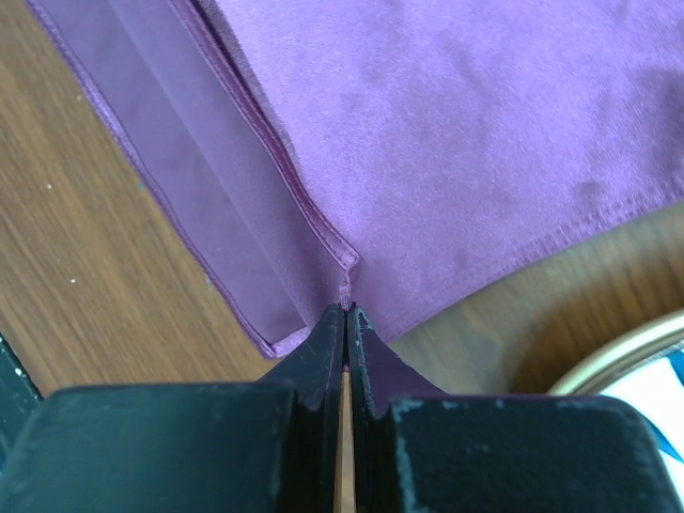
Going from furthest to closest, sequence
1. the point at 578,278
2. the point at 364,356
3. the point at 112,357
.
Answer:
the point at 112,357, the point at 578,278, the point at 364,356

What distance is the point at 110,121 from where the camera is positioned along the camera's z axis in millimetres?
188

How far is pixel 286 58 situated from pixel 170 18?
0.175 feet

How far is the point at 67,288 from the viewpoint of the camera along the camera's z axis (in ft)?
0.73

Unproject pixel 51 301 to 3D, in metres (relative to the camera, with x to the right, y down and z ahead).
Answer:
(-0.163, 0.021, 0.227)

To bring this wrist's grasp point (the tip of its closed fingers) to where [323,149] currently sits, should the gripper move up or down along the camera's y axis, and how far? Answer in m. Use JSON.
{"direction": "up", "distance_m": 0.063}

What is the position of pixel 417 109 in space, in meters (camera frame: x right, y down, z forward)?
(0.025, -0.057, 0.156)

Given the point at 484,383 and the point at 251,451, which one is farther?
the point at 484,383

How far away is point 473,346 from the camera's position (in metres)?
0.18

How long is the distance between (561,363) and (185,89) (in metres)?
0.19

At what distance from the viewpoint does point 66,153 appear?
198mm

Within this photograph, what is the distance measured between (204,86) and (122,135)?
0.156 feet

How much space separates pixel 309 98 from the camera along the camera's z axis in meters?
0.16

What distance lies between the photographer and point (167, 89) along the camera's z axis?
17.9 centimetres

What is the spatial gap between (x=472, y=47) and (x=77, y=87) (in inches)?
6.73

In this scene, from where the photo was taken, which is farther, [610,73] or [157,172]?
[157,172]

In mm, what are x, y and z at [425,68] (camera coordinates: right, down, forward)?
(27, -70, 151)

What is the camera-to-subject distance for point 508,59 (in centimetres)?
14.3

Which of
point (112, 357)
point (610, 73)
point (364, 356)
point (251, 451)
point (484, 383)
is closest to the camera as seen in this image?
point (251, 451)

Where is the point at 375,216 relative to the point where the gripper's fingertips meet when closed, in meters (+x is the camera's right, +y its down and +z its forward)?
(0.011, -0.037, 0.020)

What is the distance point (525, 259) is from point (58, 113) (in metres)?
0.22

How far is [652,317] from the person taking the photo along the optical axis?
156 mm

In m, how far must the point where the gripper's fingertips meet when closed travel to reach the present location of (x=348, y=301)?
0.02

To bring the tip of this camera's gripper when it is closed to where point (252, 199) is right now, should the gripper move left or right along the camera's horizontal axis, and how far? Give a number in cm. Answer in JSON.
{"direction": "left", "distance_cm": 4.1}

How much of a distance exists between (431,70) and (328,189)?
0.193 ft

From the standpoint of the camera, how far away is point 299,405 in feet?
0.13

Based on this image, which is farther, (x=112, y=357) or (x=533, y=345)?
(x=112, y=357)
